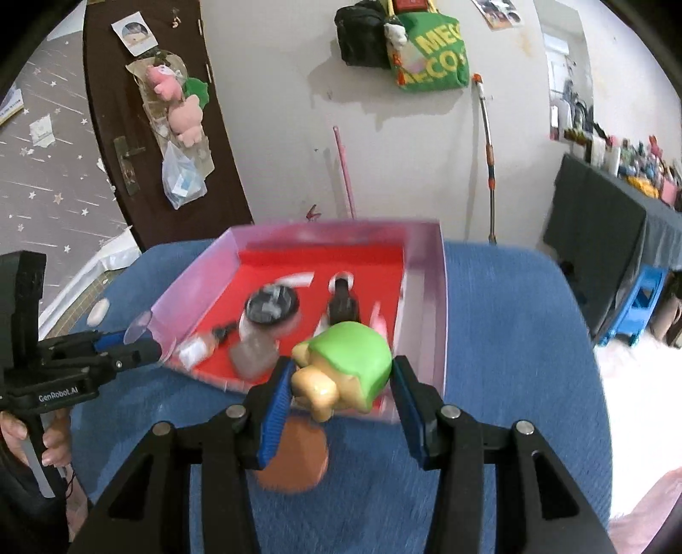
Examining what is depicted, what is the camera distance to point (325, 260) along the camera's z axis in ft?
1.17

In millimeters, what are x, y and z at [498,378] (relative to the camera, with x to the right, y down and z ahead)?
(142, 75, 199)

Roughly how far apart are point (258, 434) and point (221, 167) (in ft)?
5.06

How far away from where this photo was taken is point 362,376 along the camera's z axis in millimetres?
102

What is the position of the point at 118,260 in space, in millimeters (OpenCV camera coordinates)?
(-796, -126, 672)

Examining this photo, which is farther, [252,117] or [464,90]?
[252,117]

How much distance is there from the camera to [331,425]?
0.649 feet

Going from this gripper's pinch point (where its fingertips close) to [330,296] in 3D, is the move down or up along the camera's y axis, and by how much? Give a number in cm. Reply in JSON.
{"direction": "up", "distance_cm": 3.6}

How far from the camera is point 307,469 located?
15.1 cm

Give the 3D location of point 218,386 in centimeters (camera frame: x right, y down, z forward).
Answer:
(-13.0, 9.5, 24.1)

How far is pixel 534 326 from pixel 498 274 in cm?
9.5

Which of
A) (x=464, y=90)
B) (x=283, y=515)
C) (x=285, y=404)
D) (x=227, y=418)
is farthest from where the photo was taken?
(x=464, y=90)

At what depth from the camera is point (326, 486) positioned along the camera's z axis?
0.520ft

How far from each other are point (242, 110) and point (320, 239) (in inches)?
52.08

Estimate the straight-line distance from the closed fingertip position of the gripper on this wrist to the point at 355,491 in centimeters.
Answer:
11.0

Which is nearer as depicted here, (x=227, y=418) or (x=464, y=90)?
(x=227, y=418)

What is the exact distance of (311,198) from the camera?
141.4cm

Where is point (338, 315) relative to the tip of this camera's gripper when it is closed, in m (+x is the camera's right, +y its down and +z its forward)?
(-0.004, -0.017, 0.134)

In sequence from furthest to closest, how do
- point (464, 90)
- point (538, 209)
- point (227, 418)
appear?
point (538, 209)
point (464, 90)
point (227, 418)

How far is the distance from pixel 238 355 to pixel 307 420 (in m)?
0.11

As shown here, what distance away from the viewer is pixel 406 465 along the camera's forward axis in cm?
16.2

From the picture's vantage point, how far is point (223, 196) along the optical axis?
1.30 meters

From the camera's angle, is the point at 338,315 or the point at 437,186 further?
the point at 437,186

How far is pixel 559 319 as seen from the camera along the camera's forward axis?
0.23 metres

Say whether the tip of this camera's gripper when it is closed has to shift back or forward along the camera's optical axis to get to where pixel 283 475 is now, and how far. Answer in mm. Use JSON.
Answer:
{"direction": "forward", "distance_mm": 21}

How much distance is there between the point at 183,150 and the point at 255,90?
1.709 ft

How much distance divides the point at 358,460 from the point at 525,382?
6.41 inches
